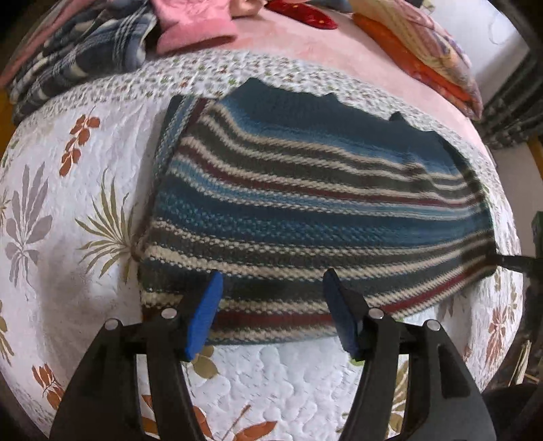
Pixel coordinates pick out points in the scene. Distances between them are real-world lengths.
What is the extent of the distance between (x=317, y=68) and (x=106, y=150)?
1.186ft

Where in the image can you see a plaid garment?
(85,44)

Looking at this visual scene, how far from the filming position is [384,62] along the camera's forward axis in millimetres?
429

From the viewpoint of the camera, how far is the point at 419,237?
183 mm

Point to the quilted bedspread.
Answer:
[61, 237]

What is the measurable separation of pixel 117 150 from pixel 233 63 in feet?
0.70

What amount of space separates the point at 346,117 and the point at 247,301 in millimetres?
250

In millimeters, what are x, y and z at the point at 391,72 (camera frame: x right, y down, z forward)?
(341, -436, 408)

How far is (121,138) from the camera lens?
0.18 m

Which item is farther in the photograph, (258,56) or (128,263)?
(258,56)

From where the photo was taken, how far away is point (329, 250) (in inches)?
6.22

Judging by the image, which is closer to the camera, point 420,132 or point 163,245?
point 163,245

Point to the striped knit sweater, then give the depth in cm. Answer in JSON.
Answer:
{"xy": [305, 203], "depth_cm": 17.0}

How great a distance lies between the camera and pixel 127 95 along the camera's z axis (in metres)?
0.20

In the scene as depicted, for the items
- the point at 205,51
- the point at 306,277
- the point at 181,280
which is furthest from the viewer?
the point at 205,51

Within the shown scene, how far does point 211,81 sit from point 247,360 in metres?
0.33

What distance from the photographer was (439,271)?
0.17m

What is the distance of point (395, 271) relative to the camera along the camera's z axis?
0.16m

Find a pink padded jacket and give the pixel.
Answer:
[193,24]

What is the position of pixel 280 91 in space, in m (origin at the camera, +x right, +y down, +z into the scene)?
(0.009, -0.165, 0.222)

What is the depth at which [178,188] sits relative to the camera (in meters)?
0.14
